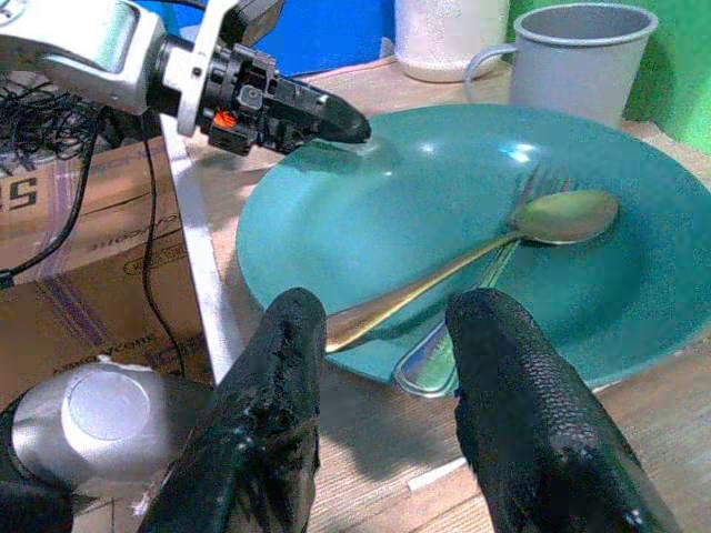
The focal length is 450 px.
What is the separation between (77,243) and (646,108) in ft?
2.212

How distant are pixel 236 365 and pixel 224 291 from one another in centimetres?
17.5

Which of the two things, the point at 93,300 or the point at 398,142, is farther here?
the point at 93,300

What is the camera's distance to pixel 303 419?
0.068 meters

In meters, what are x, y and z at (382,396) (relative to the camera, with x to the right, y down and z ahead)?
(0.010, 0.053, 0.178)

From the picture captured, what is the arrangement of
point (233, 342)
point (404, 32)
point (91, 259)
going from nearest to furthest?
point (233, 342) → point (404, 32) → point (91, 259)

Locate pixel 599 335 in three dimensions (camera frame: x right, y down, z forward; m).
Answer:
(0.093, 0.028, 0.172)

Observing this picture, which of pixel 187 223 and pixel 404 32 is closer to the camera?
pixel 187 223

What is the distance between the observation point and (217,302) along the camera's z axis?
235mm

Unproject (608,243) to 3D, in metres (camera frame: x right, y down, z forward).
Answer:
(0.122, -0.010, 0.218)

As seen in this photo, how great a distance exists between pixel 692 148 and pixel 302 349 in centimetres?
32.8

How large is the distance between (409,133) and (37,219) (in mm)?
656

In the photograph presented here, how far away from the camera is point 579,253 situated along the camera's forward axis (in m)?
0.220

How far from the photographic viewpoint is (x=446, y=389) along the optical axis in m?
0.161

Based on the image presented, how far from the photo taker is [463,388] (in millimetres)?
87

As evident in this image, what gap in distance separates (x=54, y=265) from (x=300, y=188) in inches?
19.56

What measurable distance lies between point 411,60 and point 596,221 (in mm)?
284

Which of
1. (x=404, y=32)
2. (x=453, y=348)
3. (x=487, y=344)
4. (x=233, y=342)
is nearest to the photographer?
(x=487, y=344)

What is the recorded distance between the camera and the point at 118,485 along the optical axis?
1.056 ft

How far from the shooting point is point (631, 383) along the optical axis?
16.8 cm

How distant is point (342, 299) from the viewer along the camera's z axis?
213mm

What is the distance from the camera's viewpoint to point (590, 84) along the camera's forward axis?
0.277m

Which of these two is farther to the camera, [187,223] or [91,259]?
[91,259]
